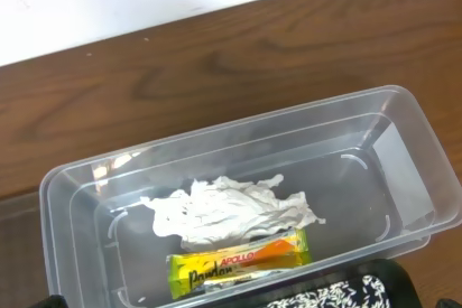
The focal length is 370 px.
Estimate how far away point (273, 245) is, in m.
0.352
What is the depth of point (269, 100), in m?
0.437
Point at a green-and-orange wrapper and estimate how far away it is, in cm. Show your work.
Position in the image: (241, 262)
Endpoints: (170, 278), (306, 244)
Size in pixels = √((306 − 170)² + (278 − 244)²) = 140 px
Actual size ≈ 13.3 cm
Distance from the camera = focal length × actual size / size in pixels = 370 × 13.3 / 140 = 35.1 cm
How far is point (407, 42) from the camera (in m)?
0.475
